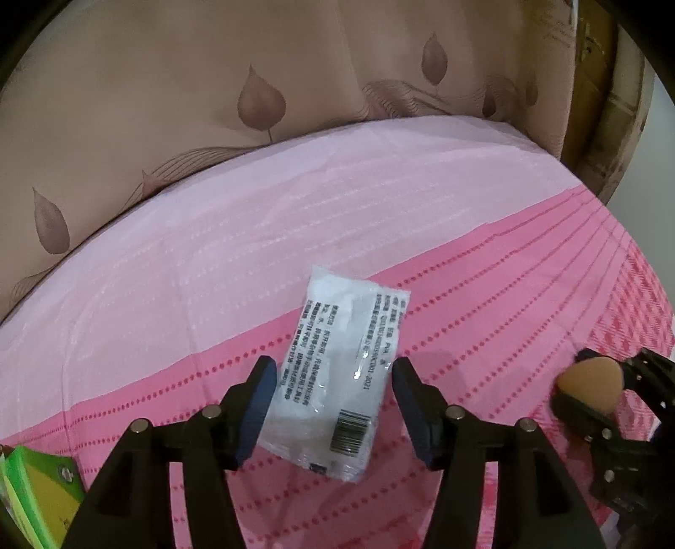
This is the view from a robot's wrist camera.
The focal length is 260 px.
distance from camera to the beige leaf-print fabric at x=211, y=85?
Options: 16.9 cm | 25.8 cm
16.9 cm
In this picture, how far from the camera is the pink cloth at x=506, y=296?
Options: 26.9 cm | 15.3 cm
15.3 cm
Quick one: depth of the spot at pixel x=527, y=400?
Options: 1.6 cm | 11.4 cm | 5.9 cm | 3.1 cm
11.4 cm
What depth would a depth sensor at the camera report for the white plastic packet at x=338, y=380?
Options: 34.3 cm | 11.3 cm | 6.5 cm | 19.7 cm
11.3 cm
